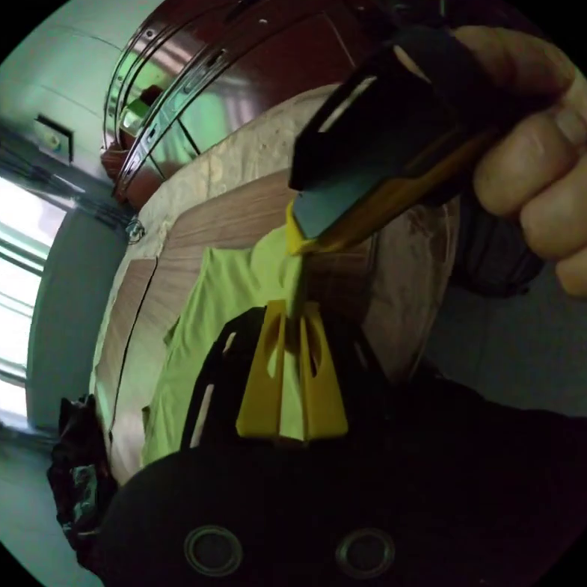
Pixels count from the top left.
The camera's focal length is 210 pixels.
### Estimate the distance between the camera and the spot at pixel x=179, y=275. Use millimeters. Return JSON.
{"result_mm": 616}

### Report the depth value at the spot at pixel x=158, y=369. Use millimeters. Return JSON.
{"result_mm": 524}

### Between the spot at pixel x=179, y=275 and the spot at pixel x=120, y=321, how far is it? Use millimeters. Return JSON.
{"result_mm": 745}

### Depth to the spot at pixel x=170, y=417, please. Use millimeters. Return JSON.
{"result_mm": 408}

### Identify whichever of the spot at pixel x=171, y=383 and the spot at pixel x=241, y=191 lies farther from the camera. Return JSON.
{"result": "spot at pixel x=241, y=191"}

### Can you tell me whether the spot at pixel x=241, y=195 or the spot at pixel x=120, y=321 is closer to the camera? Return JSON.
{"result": "spot at pixel x=241, y=195"}

